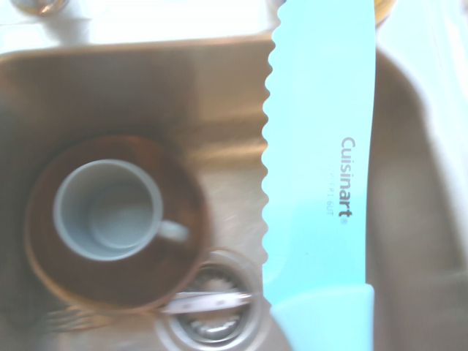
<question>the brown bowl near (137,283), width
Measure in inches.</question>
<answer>7.0in.</answer>
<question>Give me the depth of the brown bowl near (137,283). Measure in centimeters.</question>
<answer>44.4cm.</answer>
